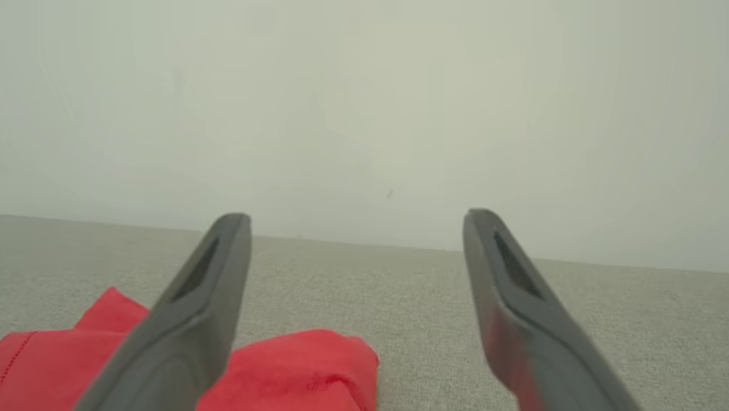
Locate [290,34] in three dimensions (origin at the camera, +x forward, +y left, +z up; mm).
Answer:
(619, 85, 196)

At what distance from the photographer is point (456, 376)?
1.059 ft

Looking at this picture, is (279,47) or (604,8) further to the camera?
(279,47)

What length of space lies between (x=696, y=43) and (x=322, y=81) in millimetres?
395

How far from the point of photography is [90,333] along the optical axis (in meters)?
0.312

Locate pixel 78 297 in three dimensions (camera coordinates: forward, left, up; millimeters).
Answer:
(418, 223, -71)

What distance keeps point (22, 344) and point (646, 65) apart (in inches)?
23.00

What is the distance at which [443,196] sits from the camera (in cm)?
63.9

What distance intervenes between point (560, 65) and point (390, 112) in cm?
19.1

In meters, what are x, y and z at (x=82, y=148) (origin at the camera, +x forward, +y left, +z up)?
(0.737, 0.384, 0.078)

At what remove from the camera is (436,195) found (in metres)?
0.641

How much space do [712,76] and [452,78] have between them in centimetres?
26.2

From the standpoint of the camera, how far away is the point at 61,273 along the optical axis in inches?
17.98

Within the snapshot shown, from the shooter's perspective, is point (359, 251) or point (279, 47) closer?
point (359, 251)

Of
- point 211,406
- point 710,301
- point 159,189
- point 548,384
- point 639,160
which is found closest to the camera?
point 548,384

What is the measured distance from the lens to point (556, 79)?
0.569 meters

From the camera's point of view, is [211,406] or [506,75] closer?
[211,406]

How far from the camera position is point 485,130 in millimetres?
602

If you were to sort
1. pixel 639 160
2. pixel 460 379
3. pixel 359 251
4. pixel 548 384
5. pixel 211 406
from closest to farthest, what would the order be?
pixel 548 384 → pixel 211 406 → pixel 460 379 → pixel 359 251 → pixel 639 160

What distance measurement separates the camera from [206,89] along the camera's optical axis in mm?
665

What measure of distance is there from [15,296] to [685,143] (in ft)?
2.112

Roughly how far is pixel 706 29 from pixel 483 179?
0.267m

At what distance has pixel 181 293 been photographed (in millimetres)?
90
